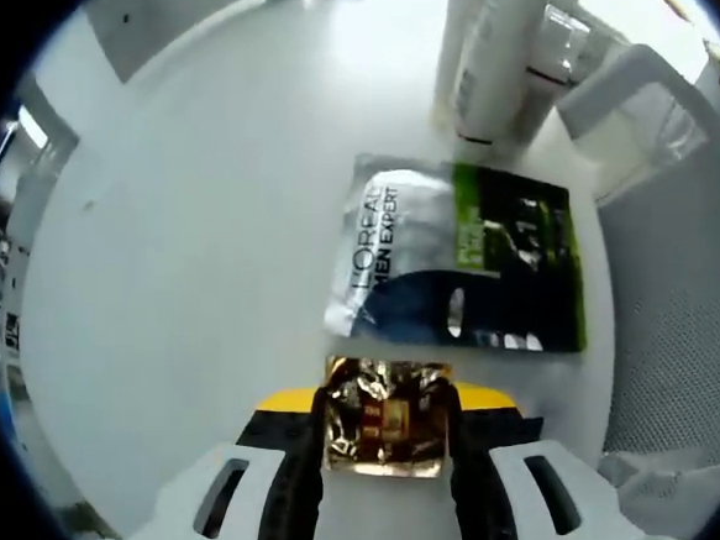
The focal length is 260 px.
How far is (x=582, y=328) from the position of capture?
0.382ft

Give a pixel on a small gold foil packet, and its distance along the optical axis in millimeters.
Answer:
(387, 426), 105 millimeters

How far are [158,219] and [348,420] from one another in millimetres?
212

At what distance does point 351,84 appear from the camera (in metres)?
0.20

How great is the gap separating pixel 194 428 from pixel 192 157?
221 mm

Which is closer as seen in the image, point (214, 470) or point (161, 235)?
point (214, 470)

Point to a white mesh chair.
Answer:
[679,330]

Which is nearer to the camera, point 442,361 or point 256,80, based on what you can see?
point 442,361

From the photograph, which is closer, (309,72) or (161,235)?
(161,235)

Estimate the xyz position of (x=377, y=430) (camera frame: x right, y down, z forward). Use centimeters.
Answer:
(0.7, 7.5, 10.6)

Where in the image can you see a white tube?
(498, 46)

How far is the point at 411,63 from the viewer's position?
0.21 metres

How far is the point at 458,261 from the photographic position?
0.440 feet

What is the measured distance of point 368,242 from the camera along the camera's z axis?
143 millimetres

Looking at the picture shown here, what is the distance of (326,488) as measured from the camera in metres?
0.10

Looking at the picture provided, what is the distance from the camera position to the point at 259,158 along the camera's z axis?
177 millimetres

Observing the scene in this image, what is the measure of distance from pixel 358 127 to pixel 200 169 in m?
0.14

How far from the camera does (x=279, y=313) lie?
0.453ft

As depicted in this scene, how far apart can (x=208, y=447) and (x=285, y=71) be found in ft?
1.15

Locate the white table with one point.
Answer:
[204, 219]

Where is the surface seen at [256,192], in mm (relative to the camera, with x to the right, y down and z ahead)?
(-72, -54, 167)
